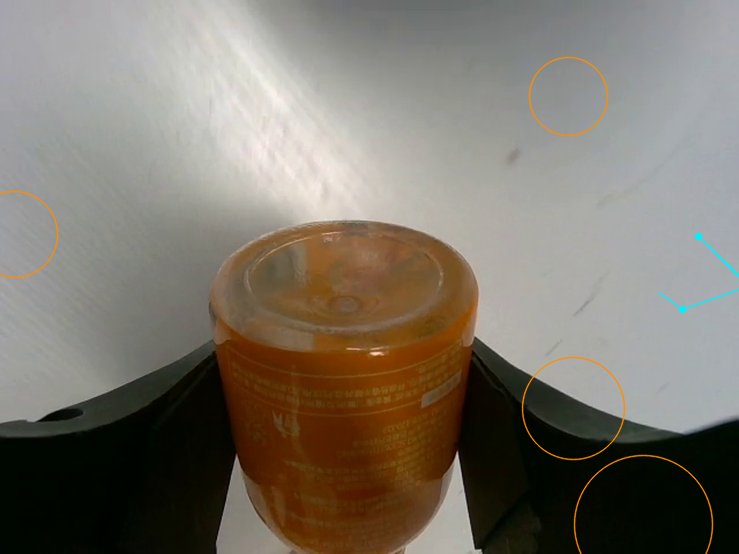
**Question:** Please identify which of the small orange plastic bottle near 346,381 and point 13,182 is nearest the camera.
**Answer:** the small orange plastic bottle near 346,381

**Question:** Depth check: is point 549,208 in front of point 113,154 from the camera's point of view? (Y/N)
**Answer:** N

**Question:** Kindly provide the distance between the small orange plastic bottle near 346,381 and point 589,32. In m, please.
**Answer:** about 0.273 m

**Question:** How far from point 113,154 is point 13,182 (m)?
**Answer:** about 0.043 m

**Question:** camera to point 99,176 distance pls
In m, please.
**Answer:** about 0.206 m

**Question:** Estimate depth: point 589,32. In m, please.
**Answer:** about 0.259 m

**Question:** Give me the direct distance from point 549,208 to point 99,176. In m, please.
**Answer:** about 0.244 m

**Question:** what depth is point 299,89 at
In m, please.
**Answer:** about 0.222 m

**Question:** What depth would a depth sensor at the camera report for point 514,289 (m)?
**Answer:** about 0.281 m

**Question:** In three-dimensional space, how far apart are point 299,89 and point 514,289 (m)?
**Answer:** about 0.170 m

